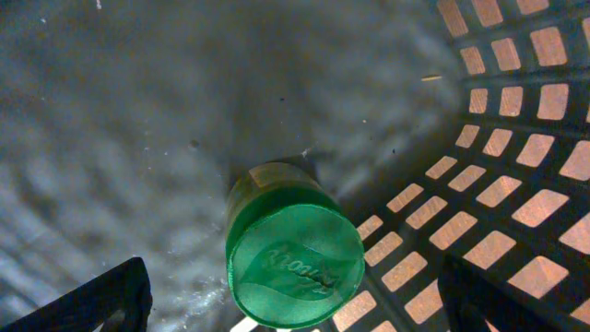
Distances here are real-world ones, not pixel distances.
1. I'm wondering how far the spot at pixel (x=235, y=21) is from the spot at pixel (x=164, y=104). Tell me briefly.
About 0.068m, straight-line.
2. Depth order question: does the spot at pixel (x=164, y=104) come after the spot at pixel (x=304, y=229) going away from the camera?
Yes.
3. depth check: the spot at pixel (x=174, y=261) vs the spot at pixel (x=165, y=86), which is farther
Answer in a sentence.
It's the spot at pixel (x=174, y=261).
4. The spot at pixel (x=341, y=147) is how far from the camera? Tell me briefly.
Roughly 0.216m.
